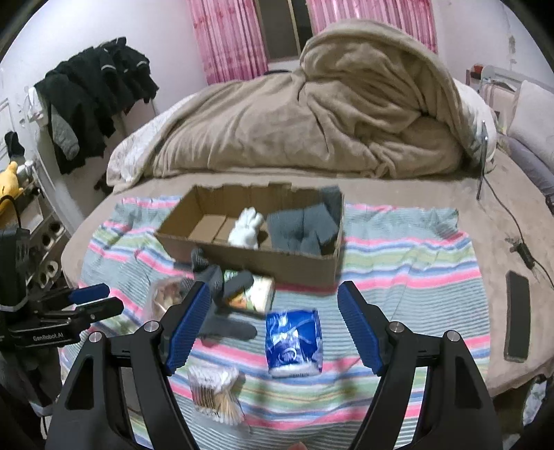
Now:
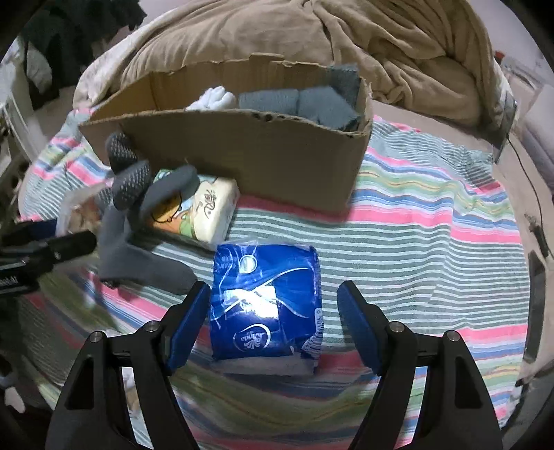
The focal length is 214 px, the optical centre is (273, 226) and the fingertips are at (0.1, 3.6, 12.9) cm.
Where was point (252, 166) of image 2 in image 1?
[281, 271]
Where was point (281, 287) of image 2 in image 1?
[300, 330]
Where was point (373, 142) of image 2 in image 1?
[358, 230]
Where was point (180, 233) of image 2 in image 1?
[246, 308]
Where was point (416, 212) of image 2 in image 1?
[379, 280]
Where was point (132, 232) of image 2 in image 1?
[217, 308]
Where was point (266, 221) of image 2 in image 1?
[290, 297]
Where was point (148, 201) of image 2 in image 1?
[227, 292]
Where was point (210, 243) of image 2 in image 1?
[263, 312]
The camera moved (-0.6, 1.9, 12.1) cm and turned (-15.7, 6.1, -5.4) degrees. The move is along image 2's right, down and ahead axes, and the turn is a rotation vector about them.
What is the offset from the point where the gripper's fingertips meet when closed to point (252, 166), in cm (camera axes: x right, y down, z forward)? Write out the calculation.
In image 1: (281, 271)
Lens distortion: small
Without the rotation = (281, 271) rotated by (15.7, -6.1, 5.4) degrees = (257, 211)
Parallax in y = 211 − 166 = 45 px
Pixels from centre = 211 − 226 = -15 px
Depth = (focal length × move down − pixels from centre × move ahead) ÷ parallax = (214 × 1.9 − (-15) × 12.1) ÷ 45 = (406.6 − (-181.5)) ÷ 45 = 588.1 ÷ 45 = 13.1 cm
Right of the camera = (x − centre x) × depth ÷ focal length = (252 − 273) × 13.1 ÷ 214 = -1.3 cm
Down from the camera = (y − centre y) × depth ÷ focal length = (166 − 226) × 13.1 ÷ 214 = -3.7 cm
Offset = (right, down, depth) − fingertips = (-1.3, -3.7, 13.1) − (0.1, 3.6, 12.9) = (-1.4, -7.3, 0.2) cm
Between the fingers? no
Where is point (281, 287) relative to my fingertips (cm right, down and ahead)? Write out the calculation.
In image 1: (300, 330)
Lens distortion: too large to triangulate
Estimated depth ≈ 10.2 cm
Right of the camera = (x − centre x) × depth ÷ focal length = (281 − 273) × 10.2 ÷ 214 = 0.4 cm
Down from the camera = (y − centre y) × depth ÷ focal length = (287 − 226) × 10.2 ÷ 214 = 2.9 cm
Offset = (right, down, depth) − fingertips = (0.4, 2.9, 10.2) − (0.1, 3.6, 12.9) = (0.3, -0.7, -2.7) cm
Between the fingers? maybe
